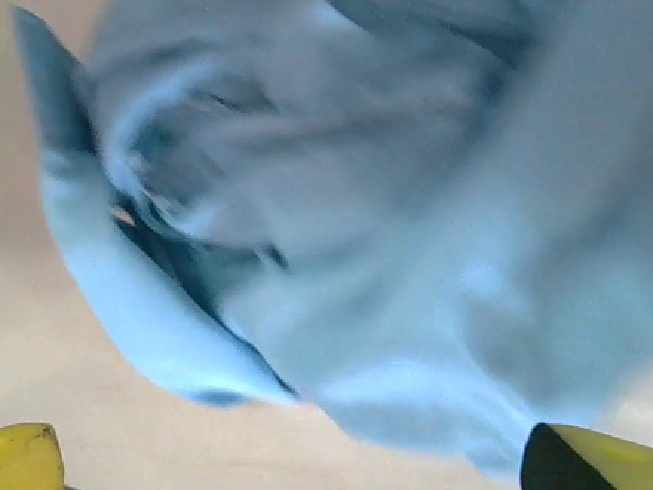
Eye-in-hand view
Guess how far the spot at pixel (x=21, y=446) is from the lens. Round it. 0.08 metres
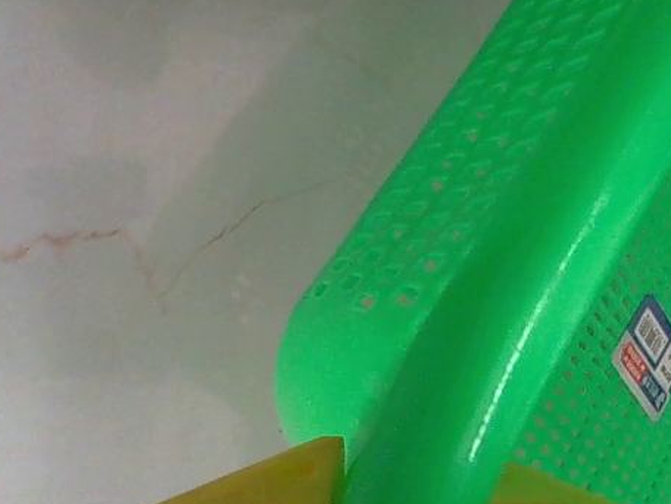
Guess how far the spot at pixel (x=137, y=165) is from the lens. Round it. 0.19 metres
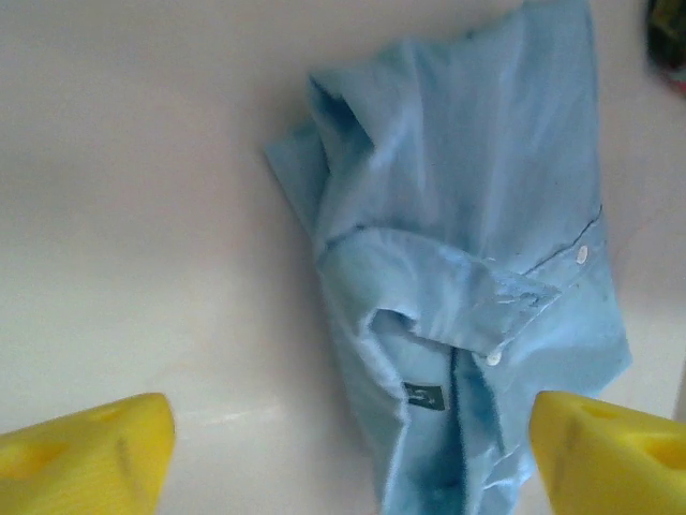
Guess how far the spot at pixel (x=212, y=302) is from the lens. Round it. 0.18 metres
